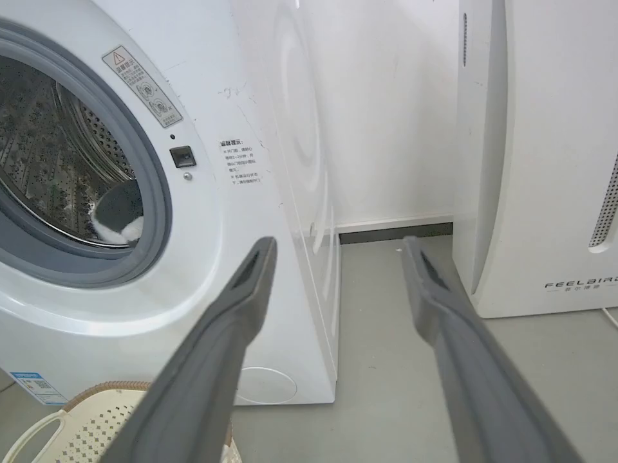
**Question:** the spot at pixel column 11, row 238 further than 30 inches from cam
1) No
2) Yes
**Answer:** 1

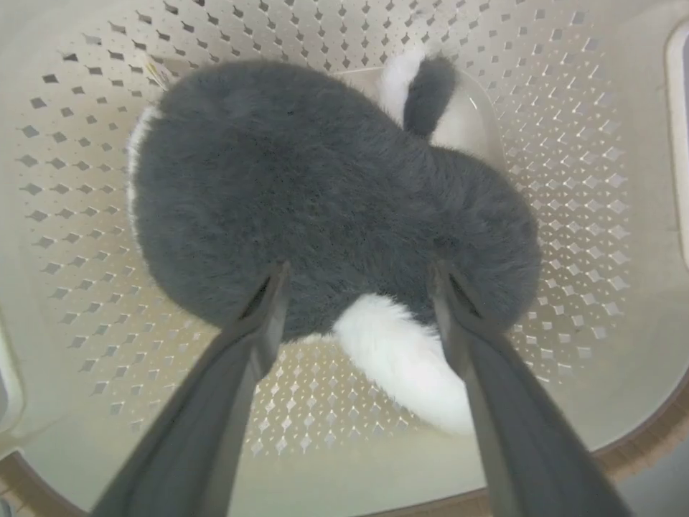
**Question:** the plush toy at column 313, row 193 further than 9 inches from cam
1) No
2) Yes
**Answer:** 1

